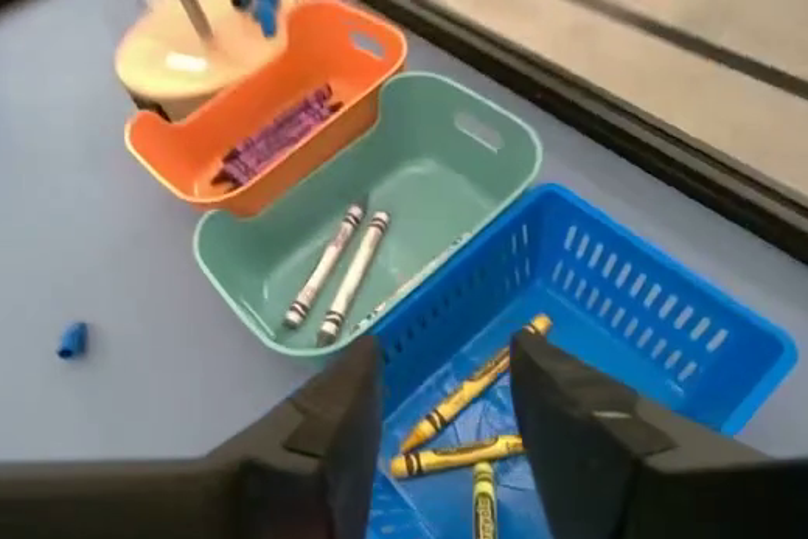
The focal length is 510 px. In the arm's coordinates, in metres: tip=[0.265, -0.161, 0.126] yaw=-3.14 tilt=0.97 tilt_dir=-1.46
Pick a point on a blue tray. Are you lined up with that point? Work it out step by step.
Blue tray: at (437, 494)
Going straight down, the gripper lands at: (468, 485)
Error right in the image ≈ -0.014 m
Error up in the image ≈ -0.002 m
Image right, in the arm's axes = (cos(yaw), sin(yaw)) = (cos(-3.14), sin(-3.14)) = (-1.000, -0.002)
Image up, in the arm's axes = (-sin(yaw), cos(yaw)) = (0.002, -1.000)
Move = error right × image right + error up × image up = -0.014 × (-1.000, -0.002) + (-0.002) × (0.002, -1.000) = (0.014, 0.002) m
New position = tip + move = (0.265, -0.161) + (0.014, 0.002) = (0.279, -0.159) m
Length of the move = √(0.014² + 0.002²) = 0.014 m
Lined up (within 0.02 m)? 0.014 < 0.02, so yes
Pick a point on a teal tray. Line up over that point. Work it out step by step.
Teal tray: at (344, 266)
Going straight down, the gripper lands at: (468, 485)
Error right in the image ≈ -0.059 m
Error up in the image ≈ 0.116 m
Image right, in the arm's axes = (cos(yaw), sin(yaw)) = (cos(-3.14), sin(-3.14)) = (-1.000, -0.002)
Image up, in the arm's axes = (-sin(yaw), cos(yaw)) = (0.002, -1.000)
Move = error right × image right + error up × image up = -0.059 × (-1.000, -0.002) + 0.116 × (0.002, -1.000) = (0.059, -0.116) m
New position = tip + move = (0.265, -0.161) + (0.059, -0.116) = (0.324, -0.277) m
Length of the move = √(0.059² + (-0.116)²) = 0.130 m
Lined up already (within 0.02 m)? 0.130 ≥ 0.02, so no
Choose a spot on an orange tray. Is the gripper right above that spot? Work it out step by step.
Orange tray: at (274, 132)
Going straight down, the gripper lands at: (468, 485)
Error right in the image ≈ -0.111 m
Error up in the image ≈ 0.223 m
Image right, in the arm's axes = (cos(yaw), sin(yaw)) = (cos(-3.14), sin(-3.14)) = (-1.000, -0.002)
Image up, in the arm's axes = (-sin(yaw), cos(yaw)) = (0.002, -1.000)
Move = error right × image right + error up × image up = -0.111 × (-1.000, -0.002) + 0.223 × (0.002, -1.000) = (0.111, -0.223) m
New position = tip + move = (0.265, -0.161) + (0.111, -0.223) = (0.376, -0.384) m
Length of the move = √(0.111² + (-0.223)²) = 0.249 m
Lined up (within 0.02 m)? 0.249 ≥ 0.02, so no
